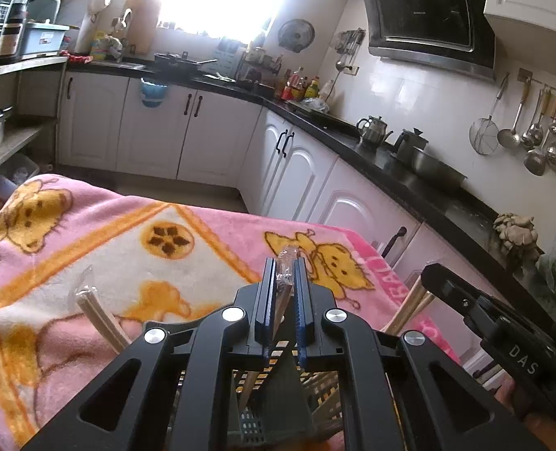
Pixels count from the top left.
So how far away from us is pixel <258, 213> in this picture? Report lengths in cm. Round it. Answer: The depth is 136 centimetres.
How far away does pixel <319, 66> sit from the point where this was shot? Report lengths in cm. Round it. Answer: Somewhere near 181 centimetres.
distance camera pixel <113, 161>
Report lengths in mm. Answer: The camera is 1259 millimetres from pixel <113, 161>.
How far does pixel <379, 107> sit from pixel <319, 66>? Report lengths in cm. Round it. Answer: Close to 86 centimetres.
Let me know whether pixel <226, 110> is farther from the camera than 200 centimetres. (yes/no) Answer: No.
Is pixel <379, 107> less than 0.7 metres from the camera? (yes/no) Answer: No.
